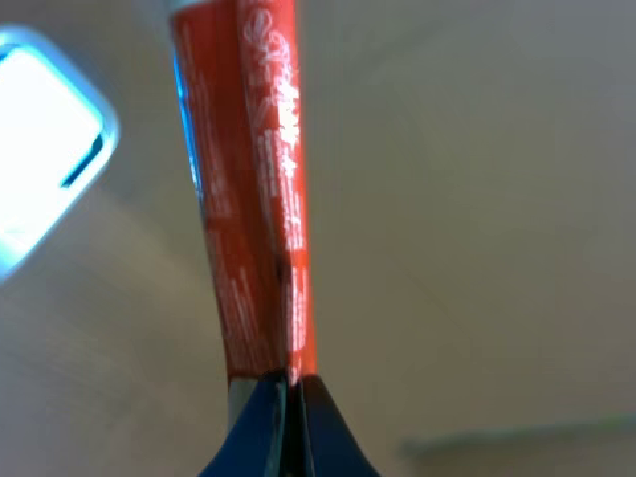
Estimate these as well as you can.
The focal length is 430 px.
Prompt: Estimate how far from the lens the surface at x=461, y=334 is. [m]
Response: around 0.521 metres

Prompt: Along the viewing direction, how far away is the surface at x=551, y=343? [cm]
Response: around 52.5 centimetres

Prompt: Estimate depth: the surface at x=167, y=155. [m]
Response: around 0.358 metres

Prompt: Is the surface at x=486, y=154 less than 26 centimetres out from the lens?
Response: no

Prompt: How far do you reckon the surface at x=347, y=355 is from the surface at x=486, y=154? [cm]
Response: around 31.1 centimetres

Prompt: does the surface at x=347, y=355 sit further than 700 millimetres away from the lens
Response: no

